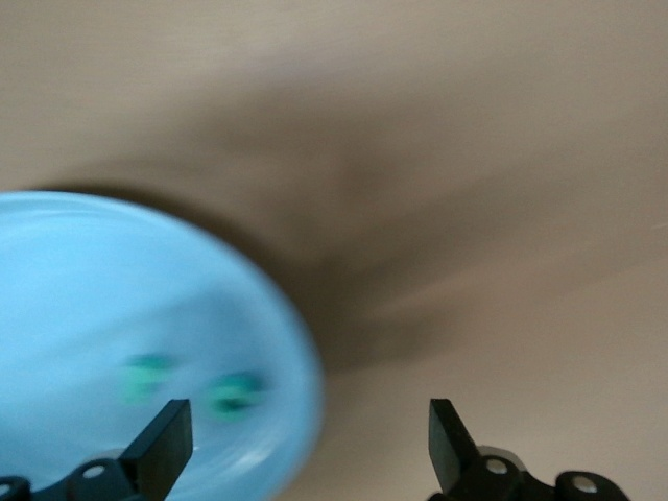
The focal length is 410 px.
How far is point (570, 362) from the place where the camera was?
0.234 meters

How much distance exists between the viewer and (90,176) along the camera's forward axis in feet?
0.542

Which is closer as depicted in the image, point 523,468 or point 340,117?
point 523,468

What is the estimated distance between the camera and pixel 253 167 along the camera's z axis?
0.171 metres

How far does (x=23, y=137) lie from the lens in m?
0.157

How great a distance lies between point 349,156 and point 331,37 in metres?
0.046

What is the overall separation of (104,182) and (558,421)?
28.5 cm

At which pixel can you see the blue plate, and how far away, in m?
(63, 271), 0.175 m

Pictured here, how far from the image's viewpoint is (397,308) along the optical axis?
0.677 ft

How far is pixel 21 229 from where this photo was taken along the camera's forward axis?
163 mm

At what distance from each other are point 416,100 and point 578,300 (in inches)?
5.55

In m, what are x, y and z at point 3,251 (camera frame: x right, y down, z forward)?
(-0.139, -0.002, 0.167)

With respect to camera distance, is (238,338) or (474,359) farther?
(474,359)

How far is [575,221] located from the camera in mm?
199

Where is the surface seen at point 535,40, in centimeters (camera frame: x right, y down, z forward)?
(8.2, -8.8, 16.4)

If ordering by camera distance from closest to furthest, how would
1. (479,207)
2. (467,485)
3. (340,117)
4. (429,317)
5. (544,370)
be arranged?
(467,485) → (340,117) → (479,207) → (429,317) → (544,370)

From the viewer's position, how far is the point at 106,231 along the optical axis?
16.7cm

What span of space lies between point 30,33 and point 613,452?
38.5cm
